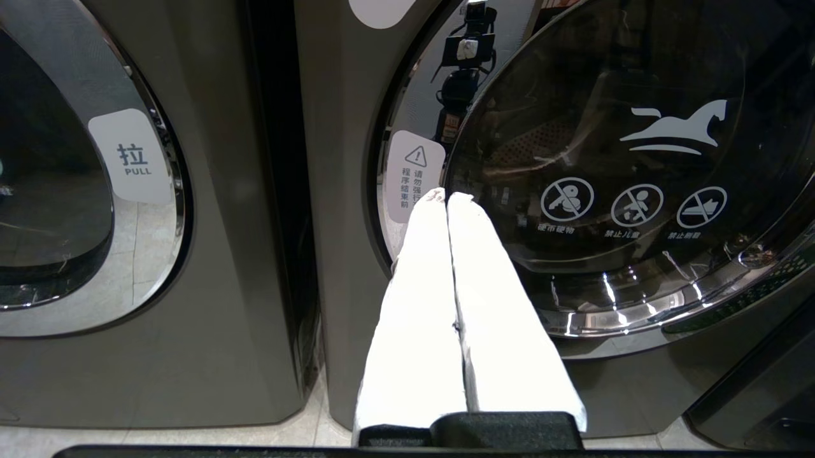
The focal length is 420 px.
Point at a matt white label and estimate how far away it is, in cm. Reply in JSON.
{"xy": [123, 134], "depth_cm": 37.9}
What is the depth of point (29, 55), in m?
0.34
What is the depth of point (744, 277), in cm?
50.3
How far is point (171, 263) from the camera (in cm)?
48.2
